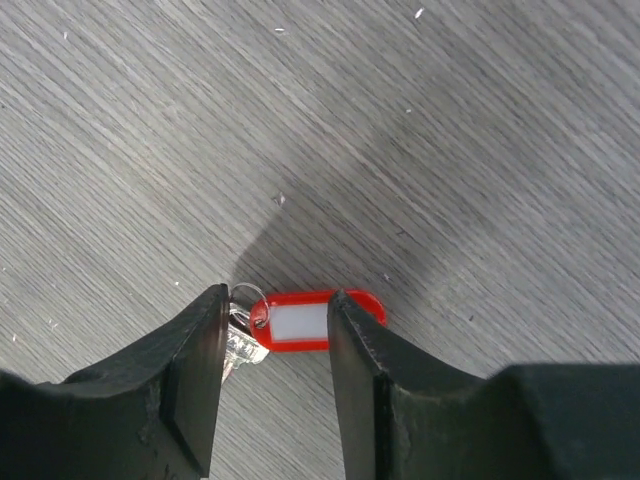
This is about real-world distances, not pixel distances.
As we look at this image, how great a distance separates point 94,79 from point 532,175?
15.0cm

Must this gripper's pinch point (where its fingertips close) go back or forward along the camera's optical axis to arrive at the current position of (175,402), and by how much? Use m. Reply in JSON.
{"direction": "back", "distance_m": 0.076}

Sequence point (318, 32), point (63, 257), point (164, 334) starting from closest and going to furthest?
point (164, 334), point (318, 32), point (63, 257)

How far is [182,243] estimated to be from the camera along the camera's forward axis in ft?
0.52

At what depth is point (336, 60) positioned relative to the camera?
137 mm

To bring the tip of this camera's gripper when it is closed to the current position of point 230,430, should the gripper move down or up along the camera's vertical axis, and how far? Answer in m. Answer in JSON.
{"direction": "down", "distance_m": 0.059}

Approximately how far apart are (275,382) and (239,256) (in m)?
0.05

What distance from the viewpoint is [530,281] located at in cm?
14.6

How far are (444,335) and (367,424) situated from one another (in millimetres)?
86

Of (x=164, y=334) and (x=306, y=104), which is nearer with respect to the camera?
(x=164, y=334)

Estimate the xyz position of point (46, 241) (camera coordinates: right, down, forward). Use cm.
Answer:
(-11.0, 0.1, 16.5)

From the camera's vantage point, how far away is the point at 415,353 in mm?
90

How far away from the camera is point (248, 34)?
138mm

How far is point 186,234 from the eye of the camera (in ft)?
0.51

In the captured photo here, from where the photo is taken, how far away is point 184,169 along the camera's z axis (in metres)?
0.15

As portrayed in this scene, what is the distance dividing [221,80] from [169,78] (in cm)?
1.9

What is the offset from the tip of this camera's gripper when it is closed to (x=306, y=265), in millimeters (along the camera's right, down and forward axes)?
(10, -11, 5)

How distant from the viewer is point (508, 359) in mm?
152

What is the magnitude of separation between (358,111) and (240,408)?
121 millimetres

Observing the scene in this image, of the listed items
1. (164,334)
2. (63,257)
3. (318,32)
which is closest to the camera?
(164,334)

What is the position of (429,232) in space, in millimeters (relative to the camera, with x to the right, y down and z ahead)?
(36, -2, 146)

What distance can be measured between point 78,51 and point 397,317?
147 mm

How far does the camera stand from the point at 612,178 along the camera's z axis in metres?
0.14

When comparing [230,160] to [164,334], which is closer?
[164,334]

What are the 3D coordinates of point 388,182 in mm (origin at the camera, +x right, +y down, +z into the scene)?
(22, -19, 144)

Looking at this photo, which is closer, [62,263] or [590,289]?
[590,289]

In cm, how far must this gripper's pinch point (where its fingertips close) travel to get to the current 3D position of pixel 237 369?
4.0
